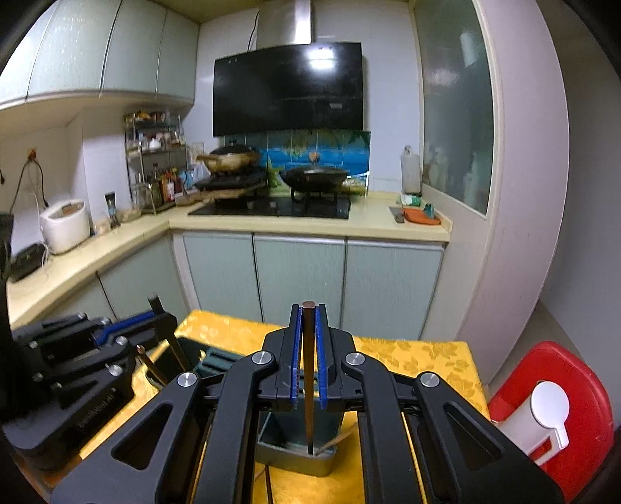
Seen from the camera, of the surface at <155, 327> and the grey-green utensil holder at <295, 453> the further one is the grey-green utensil holder at <295, 453>.
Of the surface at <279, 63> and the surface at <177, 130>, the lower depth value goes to the surface at <279, 63>.
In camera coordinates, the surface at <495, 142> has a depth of 41.7 cm.
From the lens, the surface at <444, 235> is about 77.7 cm away.
